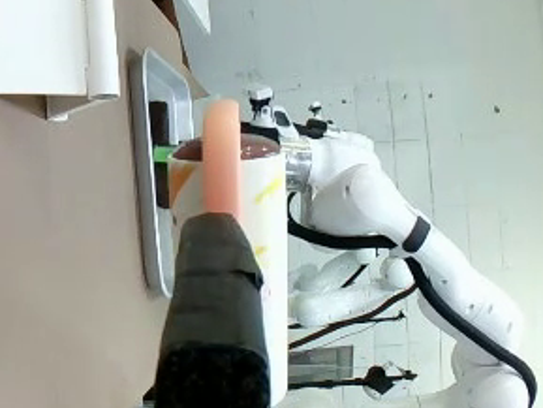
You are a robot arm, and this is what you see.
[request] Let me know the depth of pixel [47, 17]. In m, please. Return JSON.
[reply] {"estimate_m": 0.510}
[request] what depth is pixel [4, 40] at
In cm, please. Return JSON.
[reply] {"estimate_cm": 48.6}
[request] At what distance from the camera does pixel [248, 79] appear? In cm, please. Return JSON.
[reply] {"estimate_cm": 431.0}
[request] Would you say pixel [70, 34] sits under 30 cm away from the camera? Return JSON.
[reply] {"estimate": false}
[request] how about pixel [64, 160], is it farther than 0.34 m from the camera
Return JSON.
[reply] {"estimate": true}
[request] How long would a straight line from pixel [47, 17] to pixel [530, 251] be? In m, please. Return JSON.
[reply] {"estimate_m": 3.993}
